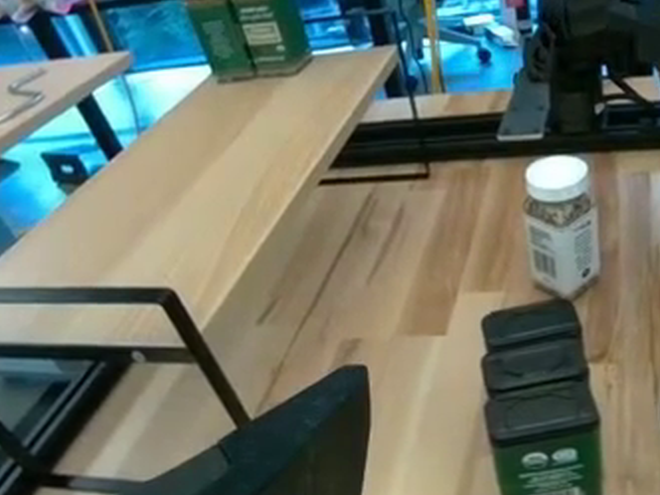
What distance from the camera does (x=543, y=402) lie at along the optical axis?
0.318 m

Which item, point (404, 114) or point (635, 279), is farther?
point (404, 114)

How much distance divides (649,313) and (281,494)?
455 millimetres

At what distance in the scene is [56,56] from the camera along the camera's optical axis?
2938 millimetres

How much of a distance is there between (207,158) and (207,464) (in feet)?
1.550

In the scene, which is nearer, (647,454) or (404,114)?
(647,454)

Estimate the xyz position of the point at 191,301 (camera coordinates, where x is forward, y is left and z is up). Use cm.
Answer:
(37.5, 7.4, -3.0)

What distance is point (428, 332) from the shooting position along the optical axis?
0.509 m

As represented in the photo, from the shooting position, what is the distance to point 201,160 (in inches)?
20.85

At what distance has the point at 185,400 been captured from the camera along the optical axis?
53.4 centimetres

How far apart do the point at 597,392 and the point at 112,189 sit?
38.6 centimetres

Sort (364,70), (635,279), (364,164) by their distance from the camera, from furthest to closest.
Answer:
(364,164) > (364,70) > (635,279)

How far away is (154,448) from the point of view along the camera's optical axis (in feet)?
1.649

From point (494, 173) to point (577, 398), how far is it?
40.2 cm

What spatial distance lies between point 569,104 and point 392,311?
0.293 meters

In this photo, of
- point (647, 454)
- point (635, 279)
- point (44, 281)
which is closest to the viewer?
point (647, 454)

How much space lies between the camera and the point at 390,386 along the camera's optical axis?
47.5 cm

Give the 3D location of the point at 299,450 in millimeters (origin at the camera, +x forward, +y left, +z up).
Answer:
(74, 3, -23)

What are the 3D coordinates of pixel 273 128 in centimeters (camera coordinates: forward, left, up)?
(54.5, 4.2, 9.6)

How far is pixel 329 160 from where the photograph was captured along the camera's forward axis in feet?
1.609

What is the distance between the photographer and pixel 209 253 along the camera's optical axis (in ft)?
1.348

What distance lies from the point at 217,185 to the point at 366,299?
16.3 centimetres
